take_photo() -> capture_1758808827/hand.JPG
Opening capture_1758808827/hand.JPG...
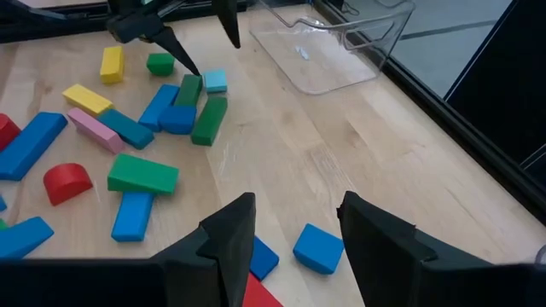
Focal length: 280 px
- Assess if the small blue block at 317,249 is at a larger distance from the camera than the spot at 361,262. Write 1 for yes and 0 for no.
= 1
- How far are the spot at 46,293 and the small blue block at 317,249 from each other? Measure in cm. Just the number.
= 22.1
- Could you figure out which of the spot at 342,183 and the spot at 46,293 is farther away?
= spot at 342,183
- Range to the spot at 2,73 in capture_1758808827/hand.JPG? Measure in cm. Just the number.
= 40.1
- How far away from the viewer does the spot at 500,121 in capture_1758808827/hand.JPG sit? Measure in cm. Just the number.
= 125.7
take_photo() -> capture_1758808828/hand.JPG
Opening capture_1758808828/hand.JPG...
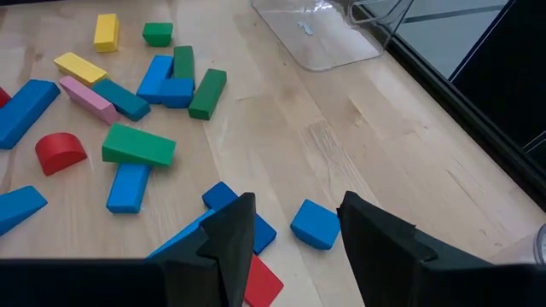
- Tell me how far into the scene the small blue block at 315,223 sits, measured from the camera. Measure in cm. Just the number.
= 23.5
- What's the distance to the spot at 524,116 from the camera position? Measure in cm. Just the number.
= 115.6
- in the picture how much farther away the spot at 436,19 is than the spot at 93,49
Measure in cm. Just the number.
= 197.8
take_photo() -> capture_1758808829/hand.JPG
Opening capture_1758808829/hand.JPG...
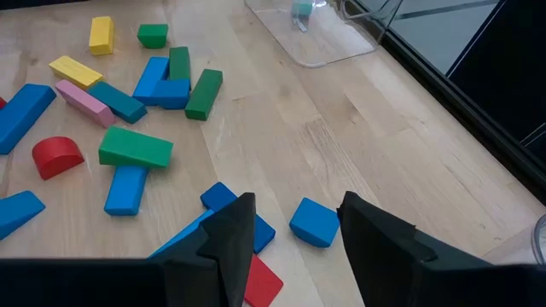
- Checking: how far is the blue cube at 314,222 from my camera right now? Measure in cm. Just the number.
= 23.5
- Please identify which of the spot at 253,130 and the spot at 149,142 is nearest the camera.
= spot at 149,142
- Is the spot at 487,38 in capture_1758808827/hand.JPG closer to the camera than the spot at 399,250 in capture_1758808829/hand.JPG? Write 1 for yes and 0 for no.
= 0
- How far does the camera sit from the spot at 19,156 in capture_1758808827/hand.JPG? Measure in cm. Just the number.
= 29.0
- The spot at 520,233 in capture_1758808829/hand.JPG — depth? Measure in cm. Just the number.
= 25.8
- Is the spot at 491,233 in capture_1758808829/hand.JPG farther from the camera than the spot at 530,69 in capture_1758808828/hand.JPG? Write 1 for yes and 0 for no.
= 0
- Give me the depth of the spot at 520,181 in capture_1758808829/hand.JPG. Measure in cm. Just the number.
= 29.5
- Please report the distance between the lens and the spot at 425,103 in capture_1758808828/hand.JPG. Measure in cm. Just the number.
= 36.5
